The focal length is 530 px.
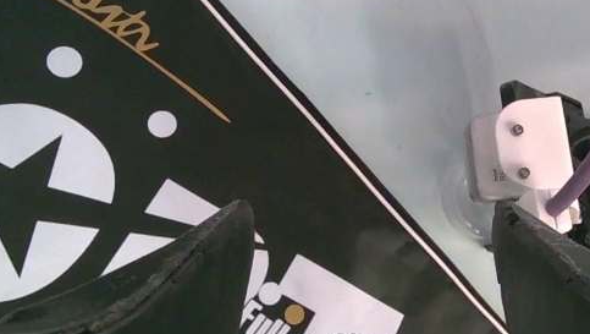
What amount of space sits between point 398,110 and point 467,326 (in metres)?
0.161

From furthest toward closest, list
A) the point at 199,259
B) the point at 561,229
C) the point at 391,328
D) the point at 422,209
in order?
the point at 422,209 → the point at 391,328 → the point at 561,229 → the point at 199,259

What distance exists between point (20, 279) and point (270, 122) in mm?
157

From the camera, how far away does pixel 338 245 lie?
335 millimetres

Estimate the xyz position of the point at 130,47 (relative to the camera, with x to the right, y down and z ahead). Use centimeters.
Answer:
(-9.6, -7.1, 32.6)

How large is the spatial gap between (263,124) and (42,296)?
15.0 centimetres

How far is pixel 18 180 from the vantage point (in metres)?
0.306

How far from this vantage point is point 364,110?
382 mm

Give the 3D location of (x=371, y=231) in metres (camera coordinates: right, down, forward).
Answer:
(0.051, 0.042, 0.340)

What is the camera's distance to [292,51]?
37.5 centimetres

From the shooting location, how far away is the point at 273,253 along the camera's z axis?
32.7cm

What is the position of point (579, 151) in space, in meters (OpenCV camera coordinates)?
(0.153, -0.008, 0.263)

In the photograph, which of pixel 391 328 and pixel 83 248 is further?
pixel 391 328

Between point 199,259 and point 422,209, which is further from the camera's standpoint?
point 422,209

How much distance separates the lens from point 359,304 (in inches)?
13.08

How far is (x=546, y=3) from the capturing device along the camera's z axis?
45.0 cm

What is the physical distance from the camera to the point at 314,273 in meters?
0.329

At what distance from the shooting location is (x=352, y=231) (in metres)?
0.338

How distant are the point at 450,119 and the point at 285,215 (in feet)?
0.524

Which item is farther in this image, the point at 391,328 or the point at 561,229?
the point at 391,328

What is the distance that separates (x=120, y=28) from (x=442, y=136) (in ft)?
0.770

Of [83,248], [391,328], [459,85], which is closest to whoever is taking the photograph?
[83,248]

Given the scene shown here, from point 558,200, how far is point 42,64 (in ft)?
0.935
